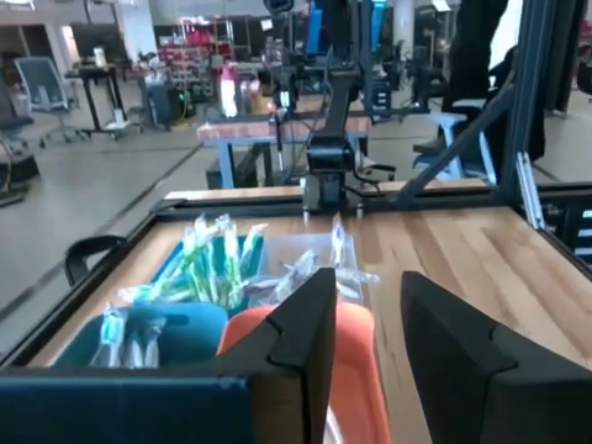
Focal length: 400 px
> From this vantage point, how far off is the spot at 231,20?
The camera is 4855 mm from the spot at 231,20.
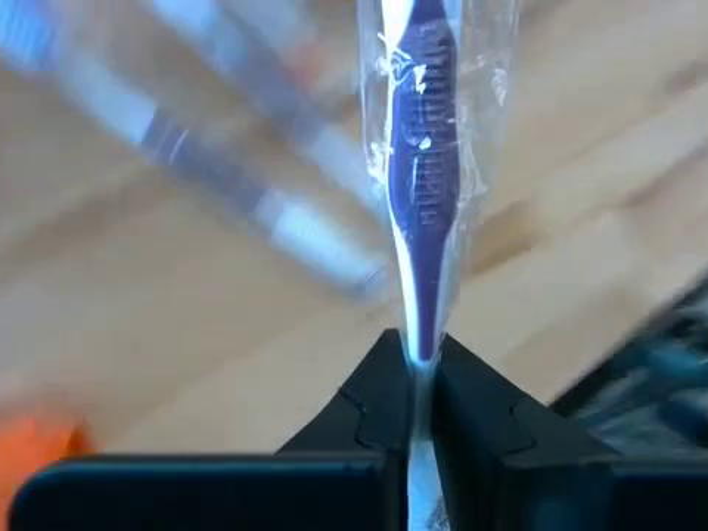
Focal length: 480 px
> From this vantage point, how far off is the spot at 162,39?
The camera is 180 mm from the spot at 162,39.
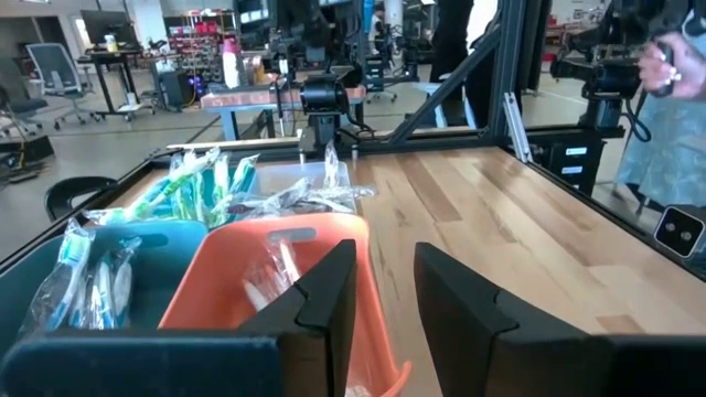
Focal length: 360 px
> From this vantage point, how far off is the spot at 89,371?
The camera is 36 mm from the spot at 89,371.
